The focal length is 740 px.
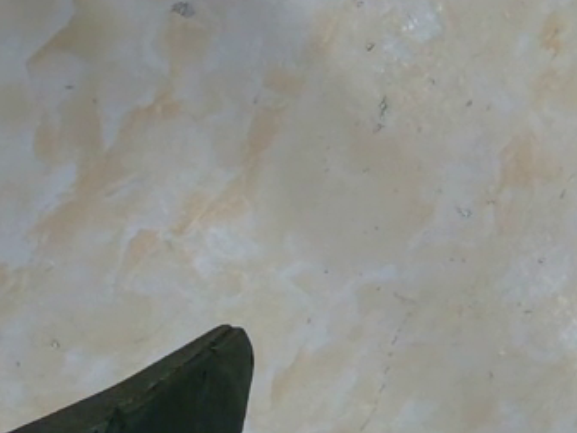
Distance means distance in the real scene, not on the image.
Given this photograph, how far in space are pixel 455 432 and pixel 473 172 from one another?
0.112 m

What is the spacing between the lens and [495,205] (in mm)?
274

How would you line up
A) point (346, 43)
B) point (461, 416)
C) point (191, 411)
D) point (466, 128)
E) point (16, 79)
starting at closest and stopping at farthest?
point (191, 411)
point (16, 79)
point (346, 43)
point (466, 128)
point (461, 416)

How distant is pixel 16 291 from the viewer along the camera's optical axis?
22.6cm

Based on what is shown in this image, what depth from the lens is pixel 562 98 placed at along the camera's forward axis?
0.270 meters

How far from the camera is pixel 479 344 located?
11.45 inches

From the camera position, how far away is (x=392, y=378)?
28.1 cm

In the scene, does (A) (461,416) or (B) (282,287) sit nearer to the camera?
(B) (282,287)

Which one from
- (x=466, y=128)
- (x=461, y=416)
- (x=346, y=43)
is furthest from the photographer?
(x=461, y=416)

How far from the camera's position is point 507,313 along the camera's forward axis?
0.957ft

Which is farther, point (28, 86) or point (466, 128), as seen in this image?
point (466, 128)

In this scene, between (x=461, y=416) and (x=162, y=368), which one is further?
(x=461, y=416)

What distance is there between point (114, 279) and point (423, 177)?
4.15 inches

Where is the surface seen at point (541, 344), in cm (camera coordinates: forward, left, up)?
(30.4, -10.8, -5.5)

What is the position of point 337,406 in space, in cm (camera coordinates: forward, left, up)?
(27.5, -1.8, -7.0)

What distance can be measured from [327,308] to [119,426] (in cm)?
16.4

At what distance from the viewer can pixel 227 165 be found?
9.25 inches

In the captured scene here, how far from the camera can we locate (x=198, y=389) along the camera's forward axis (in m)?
0.126

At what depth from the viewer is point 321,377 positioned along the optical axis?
269 millimetres

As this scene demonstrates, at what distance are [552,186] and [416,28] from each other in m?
0.087

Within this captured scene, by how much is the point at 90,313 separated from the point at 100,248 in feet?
0.066

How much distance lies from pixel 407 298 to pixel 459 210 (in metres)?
0.038

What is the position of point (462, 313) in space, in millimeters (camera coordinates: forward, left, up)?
(283, -68, -38)
